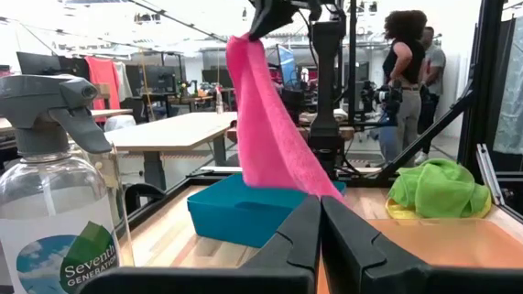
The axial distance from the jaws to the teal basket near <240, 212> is 0.310 m.
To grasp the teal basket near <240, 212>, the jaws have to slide left.
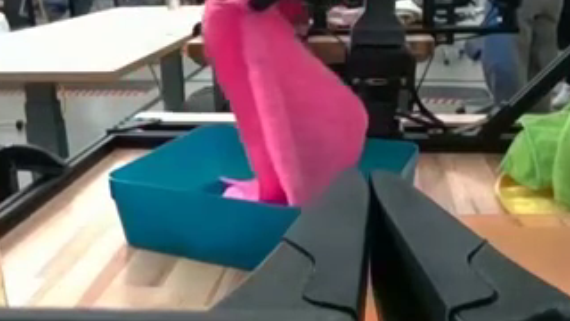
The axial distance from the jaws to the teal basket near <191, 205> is 0.317 m.
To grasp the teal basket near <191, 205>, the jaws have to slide left.
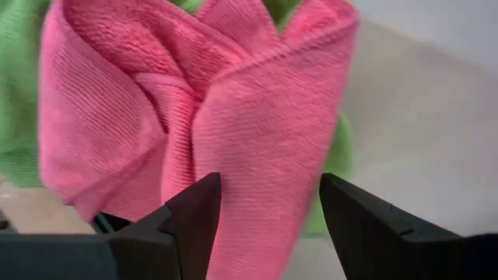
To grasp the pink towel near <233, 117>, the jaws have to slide left.
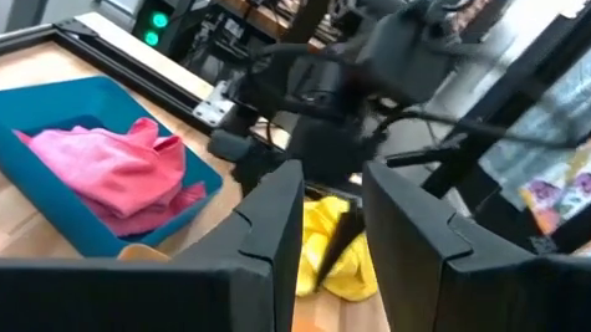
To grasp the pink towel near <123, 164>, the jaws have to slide left.
